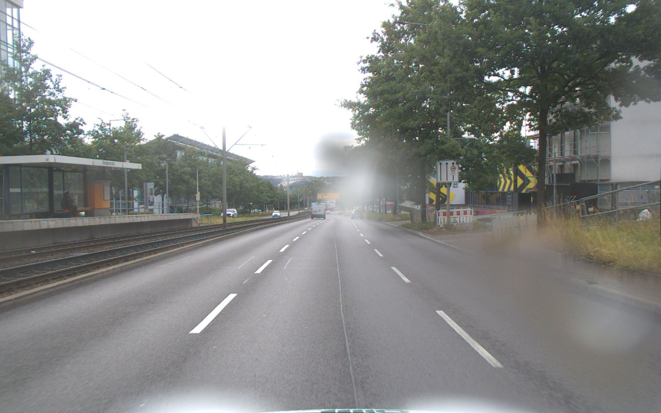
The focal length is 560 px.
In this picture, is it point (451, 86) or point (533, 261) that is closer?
point (533, 261)

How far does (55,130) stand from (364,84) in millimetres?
25344

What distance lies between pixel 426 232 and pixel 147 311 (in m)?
25.0

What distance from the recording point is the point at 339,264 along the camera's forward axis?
14407 mm

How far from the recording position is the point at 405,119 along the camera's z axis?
3480 cm

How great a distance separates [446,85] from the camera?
62.9ft

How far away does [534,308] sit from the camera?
8.52 meters

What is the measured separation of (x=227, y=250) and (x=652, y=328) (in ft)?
45.0

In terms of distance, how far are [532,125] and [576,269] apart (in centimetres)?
599

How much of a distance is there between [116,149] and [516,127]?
49.7m

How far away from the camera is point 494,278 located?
11.9m

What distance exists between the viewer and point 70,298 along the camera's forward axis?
879cm

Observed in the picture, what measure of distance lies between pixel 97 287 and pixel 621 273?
960 centimetres

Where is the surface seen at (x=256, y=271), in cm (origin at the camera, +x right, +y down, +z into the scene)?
(-183, 149, 1281)

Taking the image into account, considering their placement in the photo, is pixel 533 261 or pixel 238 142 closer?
pixel 533 261

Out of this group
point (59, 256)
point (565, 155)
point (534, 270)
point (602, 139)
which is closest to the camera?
point (534, 270)

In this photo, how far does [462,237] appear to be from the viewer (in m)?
25.9

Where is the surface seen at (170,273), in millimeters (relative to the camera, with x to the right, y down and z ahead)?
(-3580, 1459, 12048)

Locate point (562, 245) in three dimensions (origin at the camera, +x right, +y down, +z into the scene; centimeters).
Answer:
(554, 98, 1359)

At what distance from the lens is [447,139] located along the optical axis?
1241 inches

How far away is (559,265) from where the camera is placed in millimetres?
13145

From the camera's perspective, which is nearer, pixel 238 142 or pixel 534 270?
pixel 534 270

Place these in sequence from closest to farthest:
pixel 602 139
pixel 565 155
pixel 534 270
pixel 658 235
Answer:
pixel 658 235, pixel 534 270, pixel 602 139, pixel 565 155
